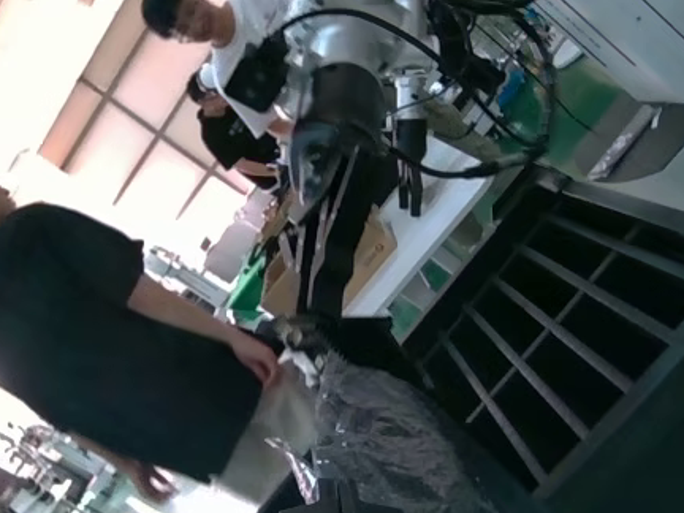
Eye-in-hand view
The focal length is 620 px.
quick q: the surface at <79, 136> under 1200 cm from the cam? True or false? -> True
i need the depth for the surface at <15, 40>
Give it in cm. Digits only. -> 537.0
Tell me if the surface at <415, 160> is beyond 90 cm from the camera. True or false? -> True
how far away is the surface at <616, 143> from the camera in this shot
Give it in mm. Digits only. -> 1813
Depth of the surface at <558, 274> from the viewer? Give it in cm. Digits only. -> 53.8
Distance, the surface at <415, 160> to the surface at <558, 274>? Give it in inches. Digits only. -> 34.9
